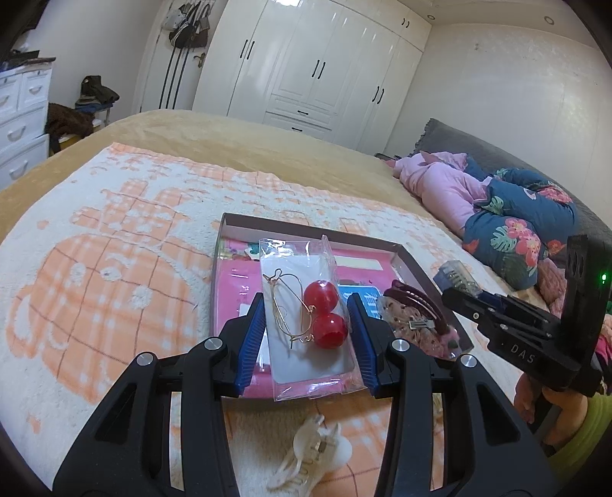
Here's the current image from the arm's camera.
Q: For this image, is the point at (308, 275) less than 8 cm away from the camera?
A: no
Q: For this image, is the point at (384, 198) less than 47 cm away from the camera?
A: no
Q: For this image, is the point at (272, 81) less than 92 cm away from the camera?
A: no
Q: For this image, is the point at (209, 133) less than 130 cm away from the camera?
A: yes
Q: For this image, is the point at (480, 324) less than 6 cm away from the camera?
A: no
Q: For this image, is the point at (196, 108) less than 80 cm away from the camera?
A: no
